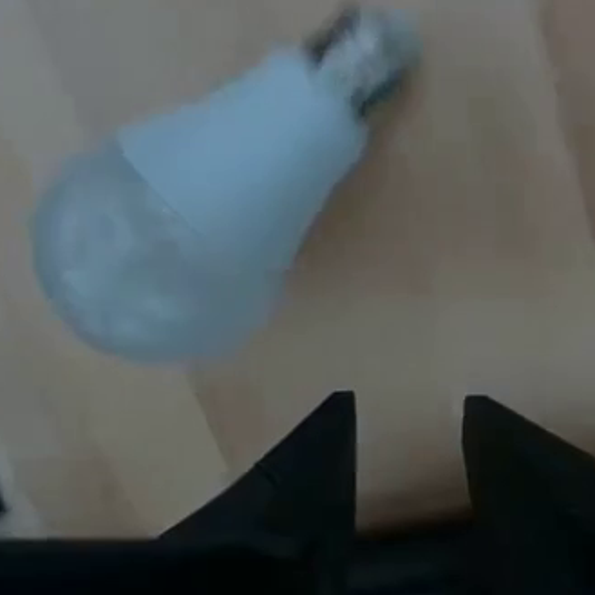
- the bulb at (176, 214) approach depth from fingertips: 29 millimetres.
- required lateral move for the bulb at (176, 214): Left.
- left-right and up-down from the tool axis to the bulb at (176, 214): Left by 48 millimetres, up by 30 millimetres.
